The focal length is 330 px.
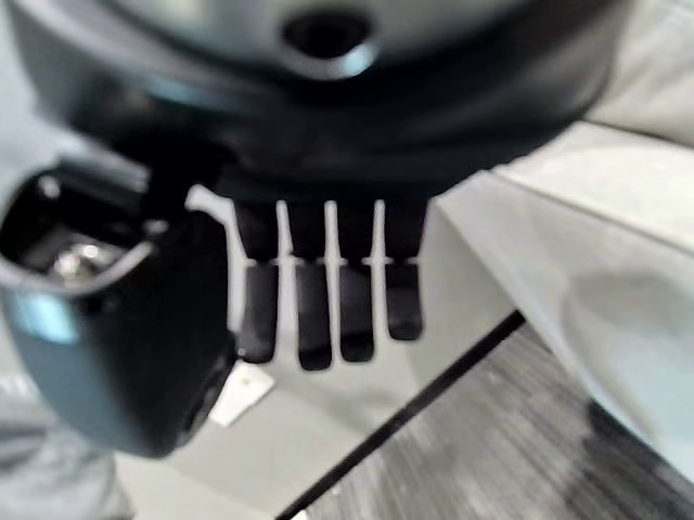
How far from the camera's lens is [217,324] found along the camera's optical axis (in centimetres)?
8.4

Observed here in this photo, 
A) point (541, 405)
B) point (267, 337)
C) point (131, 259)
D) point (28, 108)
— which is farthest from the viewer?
point (541, 405)

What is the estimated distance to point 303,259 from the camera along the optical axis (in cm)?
11.9

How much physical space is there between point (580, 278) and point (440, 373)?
0.540 m

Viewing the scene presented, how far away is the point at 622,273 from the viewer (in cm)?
22.5

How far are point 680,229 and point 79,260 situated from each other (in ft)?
0.848

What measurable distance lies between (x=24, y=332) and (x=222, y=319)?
3.8 centimetres

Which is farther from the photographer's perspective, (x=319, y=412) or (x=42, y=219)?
(x=319, y=412)

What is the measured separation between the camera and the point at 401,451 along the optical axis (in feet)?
2.507

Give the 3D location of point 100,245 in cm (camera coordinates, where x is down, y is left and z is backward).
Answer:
(-0.5, 4.7, -6.3)

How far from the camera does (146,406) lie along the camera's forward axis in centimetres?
8.0

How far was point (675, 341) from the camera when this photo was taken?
0.230 meters

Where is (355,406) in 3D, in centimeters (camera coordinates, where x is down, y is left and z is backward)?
(30.6, -2.0, -73.6)

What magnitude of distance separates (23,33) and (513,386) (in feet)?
2.584

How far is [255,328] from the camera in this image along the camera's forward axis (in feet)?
0.388

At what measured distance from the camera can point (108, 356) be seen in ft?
0.226

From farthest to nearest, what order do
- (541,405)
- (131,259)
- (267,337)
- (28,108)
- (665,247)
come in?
(541,405)
(28,108)
(665,247)
(267,337)
(131,259)

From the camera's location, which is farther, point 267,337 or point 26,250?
point 267,337

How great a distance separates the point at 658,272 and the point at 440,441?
637 mm

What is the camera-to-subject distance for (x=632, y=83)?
175 millimetres

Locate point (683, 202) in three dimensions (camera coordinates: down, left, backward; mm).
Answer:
(-37, -182, -174)

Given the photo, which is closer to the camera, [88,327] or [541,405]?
[88,327]

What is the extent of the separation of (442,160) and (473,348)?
0.757 metres
